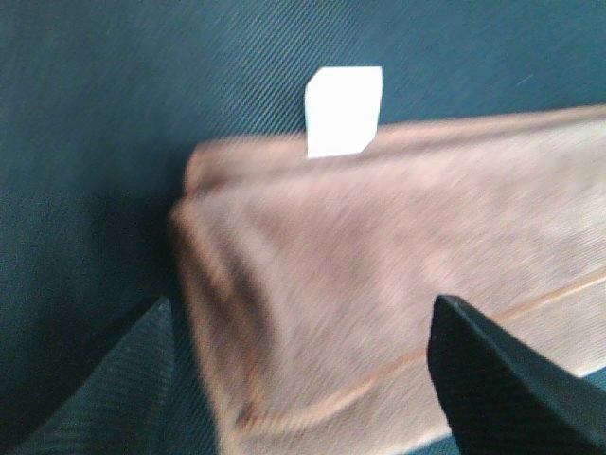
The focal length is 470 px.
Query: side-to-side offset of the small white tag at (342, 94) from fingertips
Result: Right: 19 millimetres
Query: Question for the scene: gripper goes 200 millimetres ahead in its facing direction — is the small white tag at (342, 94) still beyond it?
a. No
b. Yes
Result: a.
